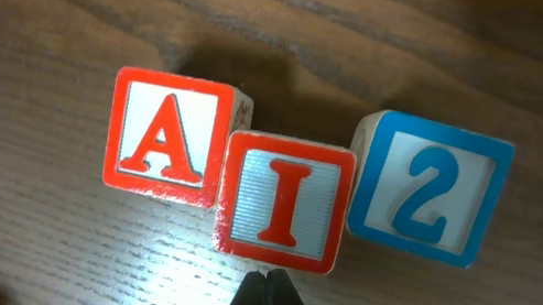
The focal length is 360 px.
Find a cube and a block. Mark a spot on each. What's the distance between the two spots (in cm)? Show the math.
Cube: at (434, 166), depth ~ 7.9 cm
Block: at (177, 115), depth ~ 8.5 cm
Difference in the image plane ~ 5.9 cm
Depth difference = 8.5 - 7.9 = 0.6 cm
Total distance = sqrt(difference in the image plane**2 + depth difference**2) = sqrt(5.9**2 + 0.6**2) = 5.9 cm
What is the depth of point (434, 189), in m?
0.08
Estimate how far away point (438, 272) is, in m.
0.11
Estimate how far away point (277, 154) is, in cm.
8.2
